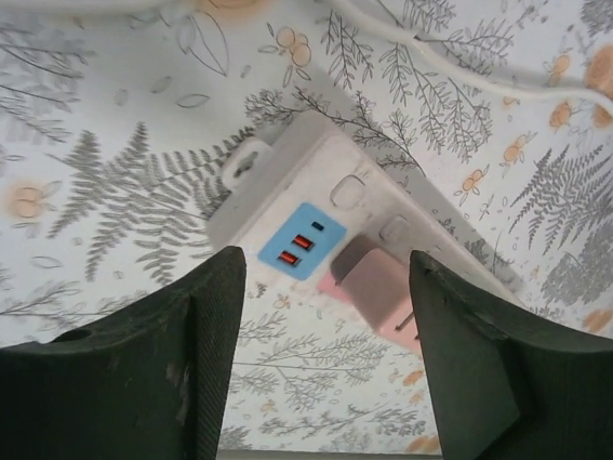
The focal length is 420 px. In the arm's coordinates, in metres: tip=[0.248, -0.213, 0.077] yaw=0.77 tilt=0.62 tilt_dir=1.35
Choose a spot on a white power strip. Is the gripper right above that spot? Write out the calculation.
White power strip: pixel (296, 186)
Going straight down, the gripper lands at: (279, 206)
Error right in the picture ≈ 0.008 m
Error up in the picture ≈ 0.007 m
Picture right, in the arm's axes = (cos(yaw), sin(yaw)) = (cos(0.77), sin(0.77)) = (0.718, 0.696)
Picture up, in the arm's axes = (-sin(yaw), cos(yaw)) = (-0.696, 0.718)
Move = error right × picture right + error up × picture up = 0.008 × (0.718, 0.696) + 0.007 × (-0.696, 0.718) = (0.001, 0.011) m
New position = tip + move = (0.248, -0.213) + (0.001, 0.011) = (0.249, -0.202) m
Length of the move = √(0.001² + 0.011²) = 0.011 m
Lined up (within 0.02 m)? 0.011 < 0.02, so yes
